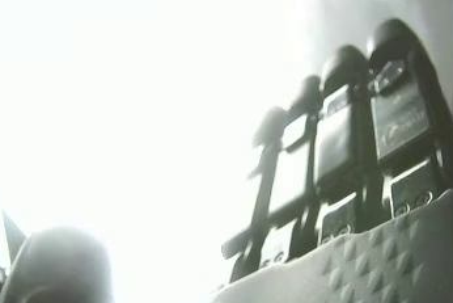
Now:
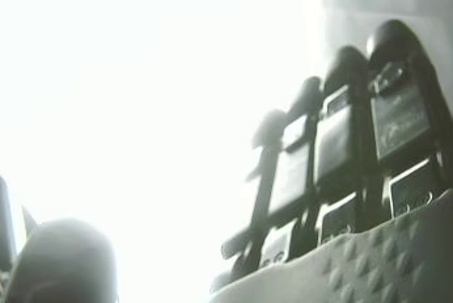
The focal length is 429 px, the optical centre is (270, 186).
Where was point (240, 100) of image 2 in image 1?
[217, 90]
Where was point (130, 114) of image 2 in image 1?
[105, 108]
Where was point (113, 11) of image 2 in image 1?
[82, 0]
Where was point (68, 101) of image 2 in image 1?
[41, 97]
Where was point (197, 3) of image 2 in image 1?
out of view
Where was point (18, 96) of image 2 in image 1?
out of view
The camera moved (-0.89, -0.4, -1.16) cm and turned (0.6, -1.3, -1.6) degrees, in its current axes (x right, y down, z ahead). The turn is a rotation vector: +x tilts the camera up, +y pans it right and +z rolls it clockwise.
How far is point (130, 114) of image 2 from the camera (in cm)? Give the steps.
Match in image 1: (105, 108)
Lens distortion: small
Without the rotation = (105, 108) rotated by (-0.6, 1.3, 1.6) degrees = (119, 109)
Parallax in x = 119 - 130 = -11 px
Pixels from centre = 119 - 270 = -151 px
Depth = (focal length × move right - pixels from centre × move ahead) / parallax = (429 × (-0.89) - (-151) × (-1.16)) / (-11) = (-381.81 - 175.16) / (-11) = -556.97 / (-11) = 50.6 cm
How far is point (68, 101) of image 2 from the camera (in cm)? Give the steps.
Match in image 1: (41, 97)
Lens distortion: small
Without the rotation = (41, 97) rotated by (-0.6, 1.3, 1.6) degrees = (56, 97)
Parallax in x = 56 - 68 = -12 px
Pixels from centre = 56 - 270 = -214 px
Depth = (focal length × move right - pixels from centre × move ahead) / parallax = (429 × (-0.89) - (-214) × (-1.16)) / (-12) = (-381.81 - 248.24) / (-12) = -630.05 / (-12) = 52.5 cm
